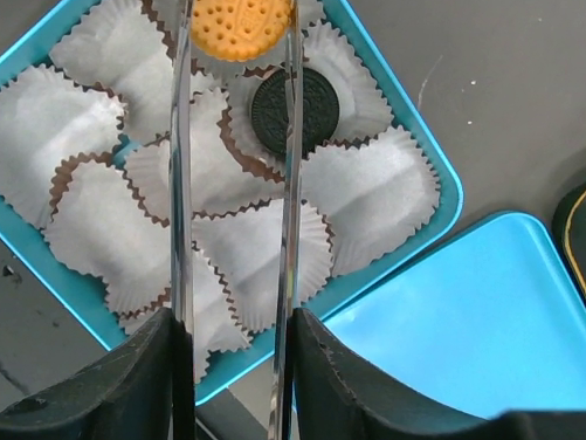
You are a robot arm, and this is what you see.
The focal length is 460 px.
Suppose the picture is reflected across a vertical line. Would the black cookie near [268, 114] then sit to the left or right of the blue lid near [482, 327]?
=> Right.
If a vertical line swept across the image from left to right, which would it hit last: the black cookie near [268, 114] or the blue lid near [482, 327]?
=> The blue lid.
